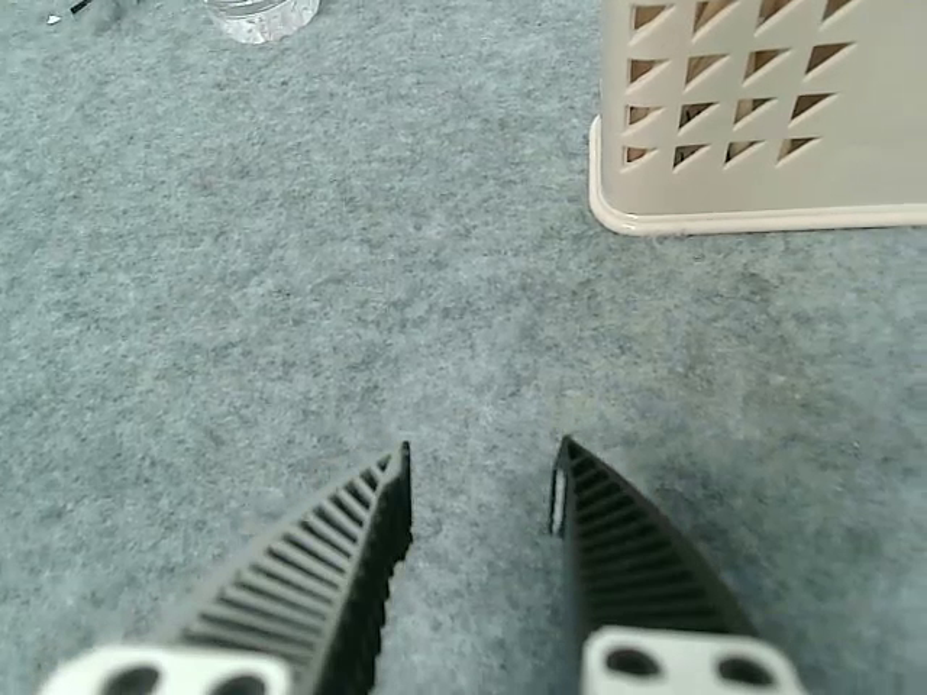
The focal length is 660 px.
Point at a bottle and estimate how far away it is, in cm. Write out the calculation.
Position in the image: (249, 20)
Opposite edges: (213, 21), (309, 21)
Apparent size = 309 - 213 = 96 px
Actual size ≈ 4.7 cm
Distance = focal length · actual size / apparent size = 660 · 4.7 / 96 = 32.3 cm
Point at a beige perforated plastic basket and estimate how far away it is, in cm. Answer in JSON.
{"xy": [768, 115], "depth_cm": 19.0}
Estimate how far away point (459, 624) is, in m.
0.170
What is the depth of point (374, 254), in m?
0.234
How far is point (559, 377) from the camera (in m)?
0.196
